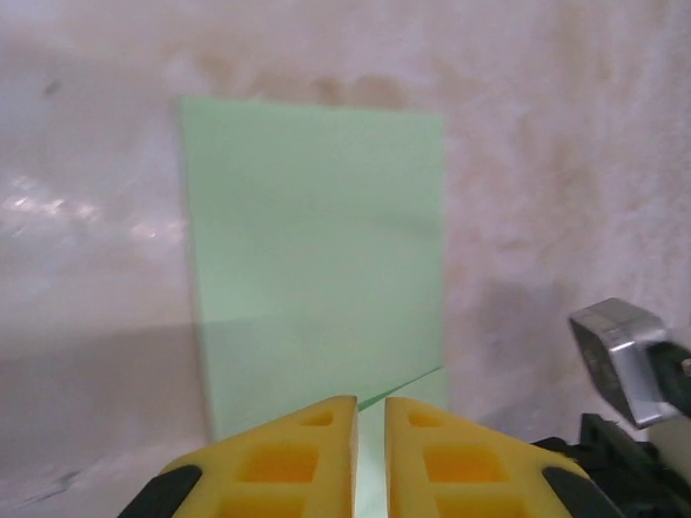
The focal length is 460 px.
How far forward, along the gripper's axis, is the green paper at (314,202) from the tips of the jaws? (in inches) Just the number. 2.5
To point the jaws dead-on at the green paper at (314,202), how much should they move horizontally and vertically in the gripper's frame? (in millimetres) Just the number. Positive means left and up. (18, 23)
